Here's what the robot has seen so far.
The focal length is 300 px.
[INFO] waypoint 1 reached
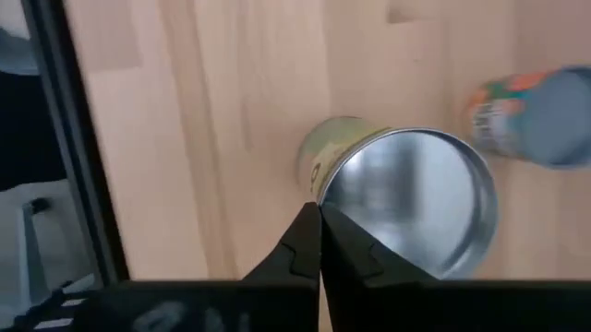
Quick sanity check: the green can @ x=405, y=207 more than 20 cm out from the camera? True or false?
False
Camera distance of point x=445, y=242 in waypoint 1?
13.7 cm
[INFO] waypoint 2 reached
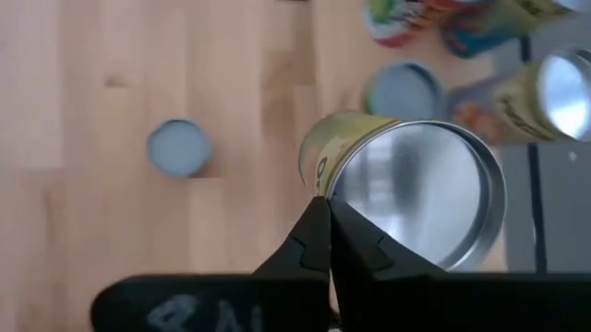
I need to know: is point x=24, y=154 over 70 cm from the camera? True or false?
False
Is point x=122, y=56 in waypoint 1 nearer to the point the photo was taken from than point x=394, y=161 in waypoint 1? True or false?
False
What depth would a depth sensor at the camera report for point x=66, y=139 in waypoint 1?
23.1 cm
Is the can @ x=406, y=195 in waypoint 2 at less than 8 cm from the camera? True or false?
False
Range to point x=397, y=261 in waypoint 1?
6.2 cm
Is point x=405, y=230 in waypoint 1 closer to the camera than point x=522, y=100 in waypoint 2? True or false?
True
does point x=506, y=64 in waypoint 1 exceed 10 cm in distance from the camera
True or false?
True
